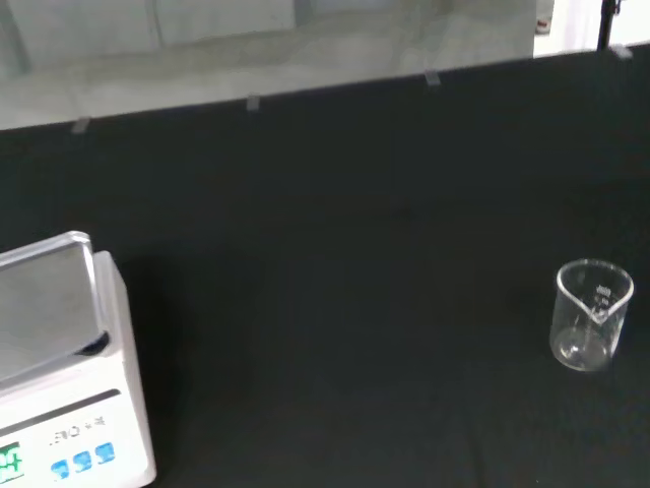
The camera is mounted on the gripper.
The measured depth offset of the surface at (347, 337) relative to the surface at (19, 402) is 0.090 metres.
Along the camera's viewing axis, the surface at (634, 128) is 0.757 metres out.
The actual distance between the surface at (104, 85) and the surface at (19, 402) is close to 0.870 metres.
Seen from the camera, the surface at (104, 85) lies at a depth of 1.201 metres.
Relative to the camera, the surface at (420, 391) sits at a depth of 0.504 metres.
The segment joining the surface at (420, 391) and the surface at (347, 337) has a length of 0.087 metres.
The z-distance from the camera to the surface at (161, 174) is 0.807 metres.
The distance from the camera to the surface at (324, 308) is 0.588 metres.
